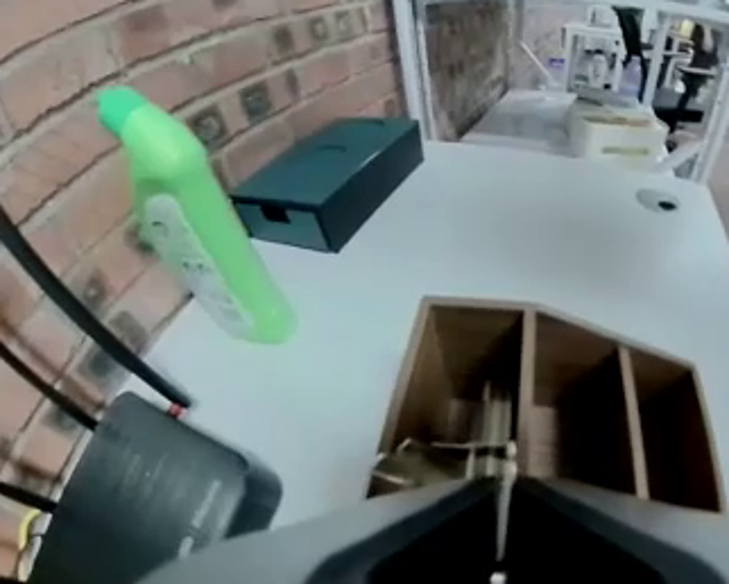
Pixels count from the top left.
> How much more distant than the container at column 671, row 415 is the surface at column 505, row 238?
205 mm
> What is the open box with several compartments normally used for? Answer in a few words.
Storing and sorting small items
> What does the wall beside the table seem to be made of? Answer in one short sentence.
The wall seems to be made of bricks.
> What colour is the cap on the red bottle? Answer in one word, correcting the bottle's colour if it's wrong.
Green
> Can you tell how far the surface at column 218, row 385 is from the camera?
313 mm
